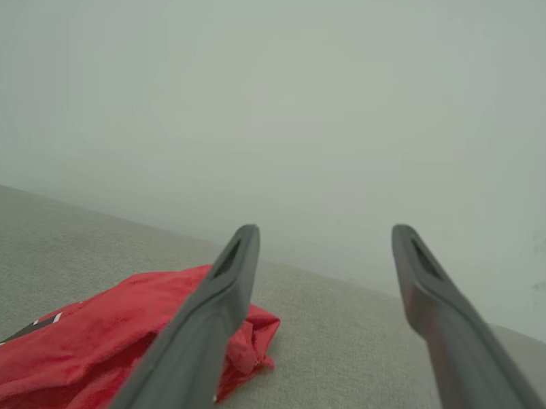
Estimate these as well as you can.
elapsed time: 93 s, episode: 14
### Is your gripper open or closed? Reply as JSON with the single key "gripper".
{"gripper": "open"}

### distance the garment near x=92, y=355 and the surface at x=21, y=57
No need to be exact.
30 inches

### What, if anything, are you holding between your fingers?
Nothing

### The surface at x=284, y=25 closer than the garment near x=92, y=355?
no

### Quick one: depth of the surface at x=262, y=204? No need to be exact.
26 inches

### Check whether the distance from the camera to the surface at x=21, y=57 exceeds 15 inches.
yes

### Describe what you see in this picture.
A crumpled piece of red fabric lies on a grey surface in front of a plain pale wall, with two grey gripper fingers in the foreground.

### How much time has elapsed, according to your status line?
93 seconds

